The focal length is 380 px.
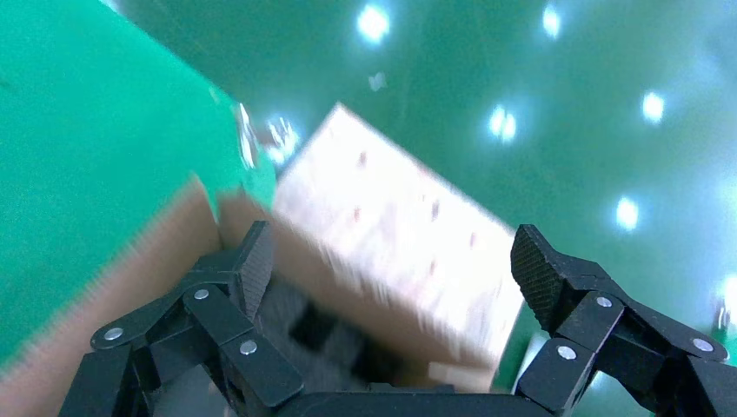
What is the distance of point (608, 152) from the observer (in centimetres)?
60.1

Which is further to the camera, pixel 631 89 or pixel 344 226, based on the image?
pixel 631 89

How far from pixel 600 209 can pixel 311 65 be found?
48.1 cm

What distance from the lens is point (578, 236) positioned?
0.55m

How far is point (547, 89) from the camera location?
24.81 inches

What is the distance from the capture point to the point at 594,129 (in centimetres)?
61.1

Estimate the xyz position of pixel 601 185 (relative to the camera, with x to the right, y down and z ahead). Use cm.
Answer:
(35.6, -4.2, 58.1)

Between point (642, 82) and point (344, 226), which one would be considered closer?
point (344, 226)

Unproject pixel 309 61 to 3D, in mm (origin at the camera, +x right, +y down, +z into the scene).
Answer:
(-88, -218, 544)

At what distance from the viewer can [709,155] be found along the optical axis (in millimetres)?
629

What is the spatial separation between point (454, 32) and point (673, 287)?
0.51 m

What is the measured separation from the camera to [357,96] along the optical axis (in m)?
0.55

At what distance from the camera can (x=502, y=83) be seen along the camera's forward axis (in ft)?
2.02

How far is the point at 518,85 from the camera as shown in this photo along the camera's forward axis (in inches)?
24.46

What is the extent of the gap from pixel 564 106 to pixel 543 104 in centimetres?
3.5

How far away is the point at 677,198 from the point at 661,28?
1.082ft

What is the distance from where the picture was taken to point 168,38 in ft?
1.64

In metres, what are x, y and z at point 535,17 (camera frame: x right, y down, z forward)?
(0.290, -0.344, 0.662)

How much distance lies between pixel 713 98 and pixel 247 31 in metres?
0.79

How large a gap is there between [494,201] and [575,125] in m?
0.20

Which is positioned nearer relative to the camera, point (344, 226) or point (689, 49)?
point (344, 226)
